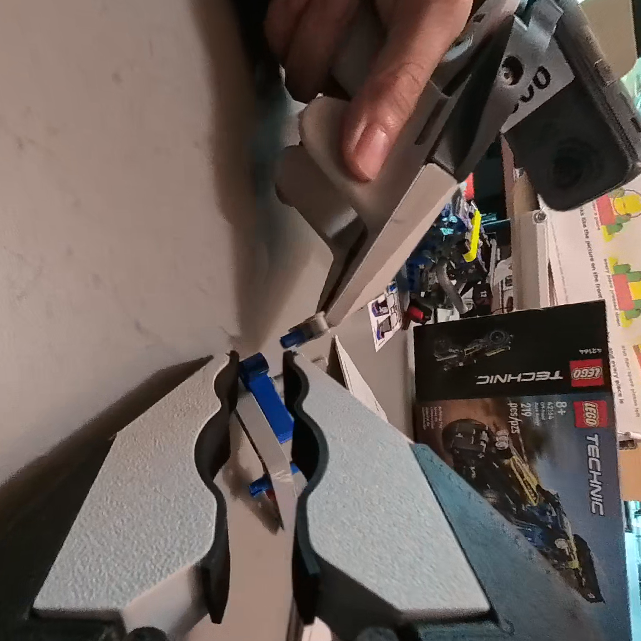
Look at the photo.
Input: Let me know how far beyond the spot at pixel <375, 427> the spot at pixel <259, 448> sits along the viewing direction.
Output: 47mm
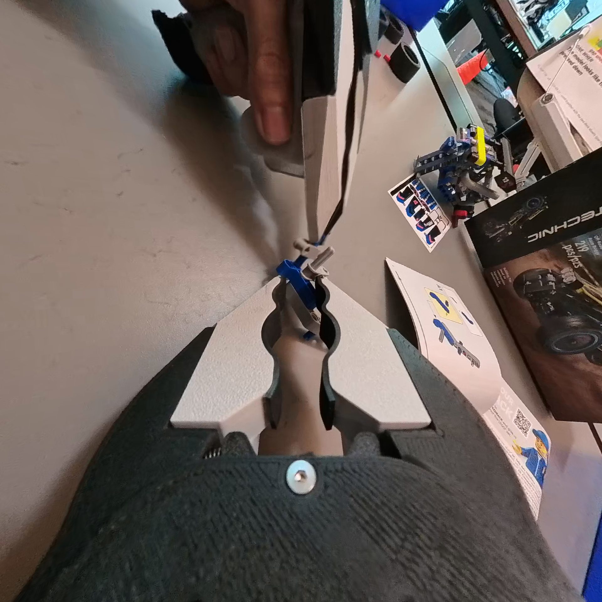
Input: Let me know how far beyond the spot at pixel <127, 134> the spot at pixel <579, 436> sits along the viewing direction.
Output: 180mm
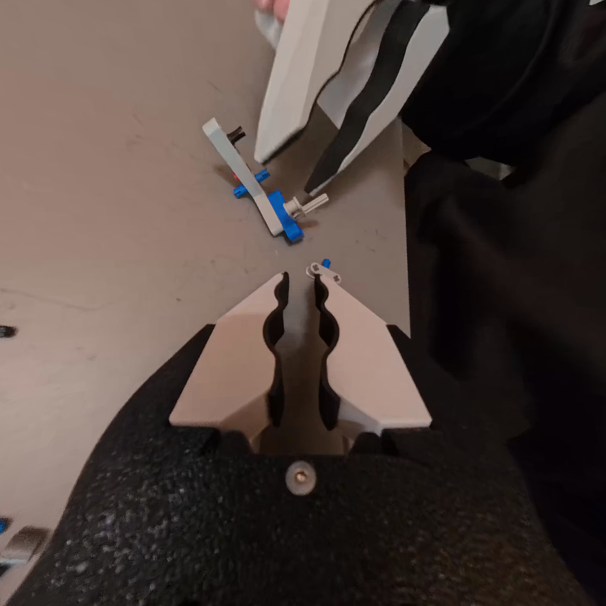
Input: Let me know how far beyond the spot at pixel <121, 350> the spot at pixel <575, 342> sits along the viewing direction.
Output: 49mm
